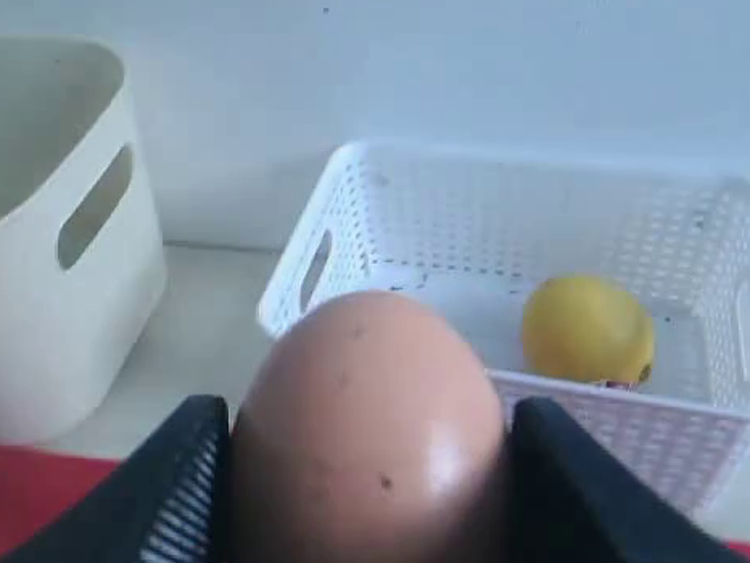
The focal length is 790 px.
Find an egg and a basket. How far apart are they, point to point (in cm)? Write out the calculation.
Egg: at (370, 481), depth ≈ 9.3 cm
Basket: at (453, 229), depth ≈ 45.3 cm
Gap across the image ≈ 5.9 cm
Depth gap = 45.3 - 9.3 = 36.0 cm
Total distance = sqrt(gap across the image^2 + depth gap^2) = sqrt(5.9^2 + 36.0^2) = 36.5 cm
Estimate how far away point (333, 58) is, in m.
0.41
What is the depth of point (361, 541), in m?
0.09
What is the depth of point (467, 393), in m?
0.10
